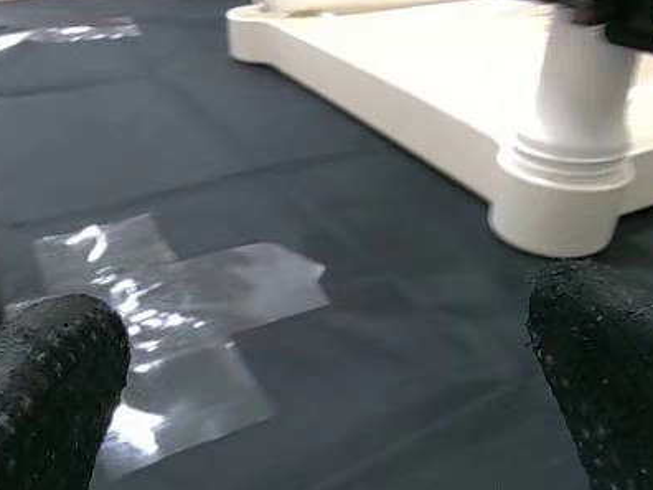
(1) Say how far the point at (503, 149) is from the point at (386, 309). Use metres.
Solution: roughly 0.10 meters
(2) Tell me how far into the scene the point at (540, 142) sits, measured from the camera. Use metres.
Solution: roughly 0.29 meters
(3) which is nearer, the point at (503, 149) or the point at (78, 101)
Solution: the point at (503, 149)
